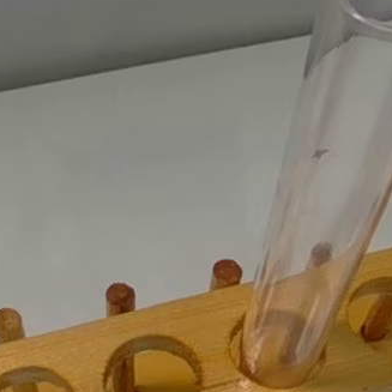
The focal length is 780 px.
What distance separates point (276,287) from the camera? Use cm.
14.2cm.

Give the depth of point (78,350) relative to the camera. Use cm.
17.2cm.

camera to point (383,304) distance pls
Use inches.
8.0in.

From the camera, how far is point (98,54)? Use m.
0.365m.

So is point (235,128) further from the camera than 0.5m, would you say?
No.

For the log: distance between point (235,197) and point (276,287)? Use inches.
7.0in.

